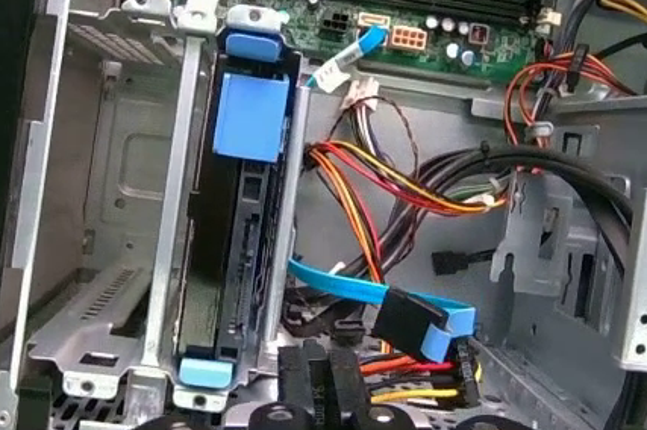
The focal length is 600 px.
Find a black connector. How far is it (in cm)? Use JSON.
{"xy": [405, 317], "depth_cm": 15.2}
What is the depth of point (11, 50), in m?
0.171
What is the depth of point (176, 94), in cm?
34.2
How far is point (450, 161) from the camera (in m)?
0.306
